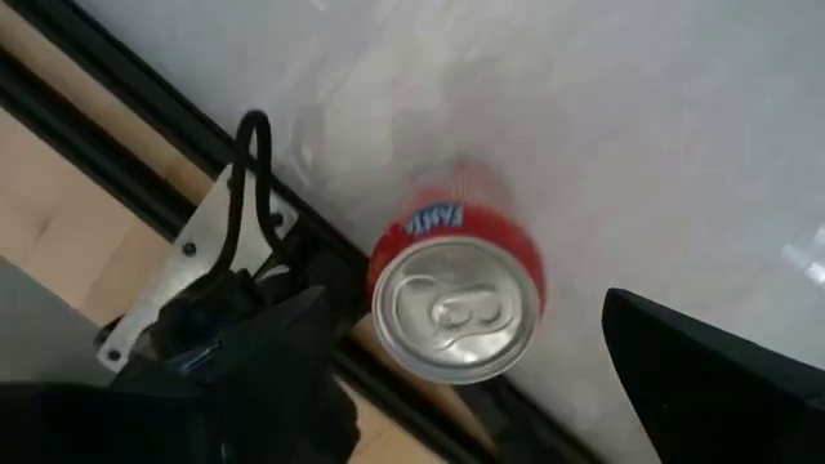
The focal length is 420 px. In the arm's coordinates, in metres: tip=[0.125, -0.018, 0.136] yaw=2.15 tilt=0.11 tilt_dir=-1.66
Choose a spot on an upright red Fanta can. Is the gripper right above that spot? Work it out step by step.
Upright red Fanta can: pixel (458, 303)
Where the gripper would land: (454, 267)
Gap right in the image ≈ 0.001 m
Gap up in the image ≈ -0.013 m
Image right, in the arm's axes = (cos(yaw), sin(yaw)) = (cos(2.15), sin(2.15)) = (-0.547, 0.837)
Image up, in the arm's axes = (-sin(yaw), cos(yaw)) = (-0.837, -0.547)
Move = gap right × image right + gap up × image up = 0.001 × (-0.547, 0.837) + (-0.013) × (-0.837, -0.547) = (0.010, 0.008) m
Goal = tip + move = (0.125, -0.018) + (0.010, 0.008) = (0.135, -0.010) m
Length of the move = √(0.010² + 0.008²) = 0.013 m
Lined up (within 0.02 m)? 0.013 < 0.02, so yes
